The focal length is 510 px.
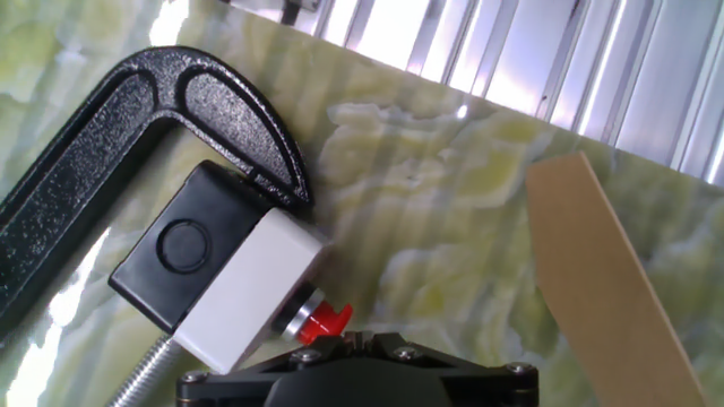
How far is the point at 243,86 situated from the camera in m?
0.281

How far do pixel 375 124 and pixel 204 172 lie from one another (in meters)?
0.108

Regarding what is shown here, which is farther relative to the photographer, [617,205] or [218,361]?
[617,205]

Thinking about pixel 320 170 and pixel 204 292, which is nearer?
pixel 204 292

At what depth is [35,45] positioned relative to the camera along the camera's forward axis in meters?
0.300

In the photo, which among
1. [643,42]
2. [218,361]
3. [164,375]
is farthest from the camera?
[643,42]

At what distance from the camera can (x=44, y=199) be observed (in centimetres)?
28.3

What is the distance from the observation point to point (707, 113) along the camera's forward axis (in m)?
0.297

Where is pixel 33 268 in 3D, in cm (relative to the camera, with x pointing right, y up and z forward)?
(-18.3, -3.8, 28.2)

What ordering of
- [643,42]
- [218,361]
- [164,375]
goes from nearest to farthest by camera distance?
[218,361]
[164,375]
[643,42]

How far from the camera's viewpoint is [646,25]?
0.984ft

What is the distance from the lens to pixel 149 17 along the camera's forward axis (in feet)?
0.984

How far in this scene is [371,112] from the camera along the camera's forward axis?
0.297 metres

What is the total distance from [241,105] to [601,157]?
0.206 metres

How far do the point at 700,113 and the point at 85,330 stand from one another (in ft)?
1.234

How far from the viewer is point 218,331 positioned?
8.74 inches

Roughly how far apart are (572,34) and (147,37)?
248mm

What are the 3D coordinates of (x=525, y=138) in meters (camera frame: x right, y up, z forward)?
(0.093, 0.035, 0.296)

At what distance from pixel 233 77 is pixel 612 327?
0.227m

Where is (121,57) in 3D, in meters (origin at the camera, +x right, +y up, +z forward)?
(-0.142, 0.083, 0.300)

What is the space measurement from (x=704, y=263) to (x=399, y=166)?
182mm

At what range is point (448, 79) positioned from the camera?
0.299 meters

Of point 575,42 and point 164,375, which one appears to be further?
point 575,42
